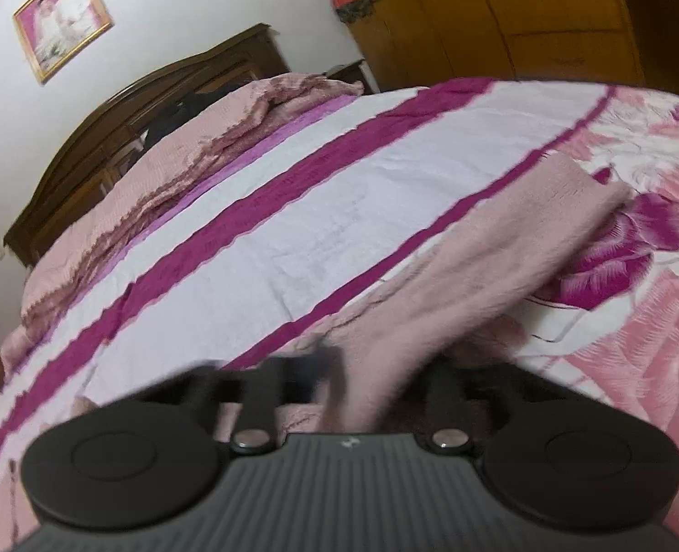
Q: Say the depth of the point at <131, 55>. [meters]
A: 1.354 m.
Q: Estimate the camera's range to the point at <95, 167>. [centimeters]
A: 151.4 cm.
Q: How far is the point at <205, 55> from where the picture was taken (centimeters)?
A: 150.7 cm.
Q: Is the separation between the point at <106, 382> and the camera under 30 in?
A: Yep.
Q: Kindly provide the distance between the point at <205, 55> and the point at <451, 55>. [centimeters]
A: 132.1 cm.
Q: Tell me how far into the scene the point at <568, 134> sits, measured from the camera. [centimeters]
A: 22.0 cm.
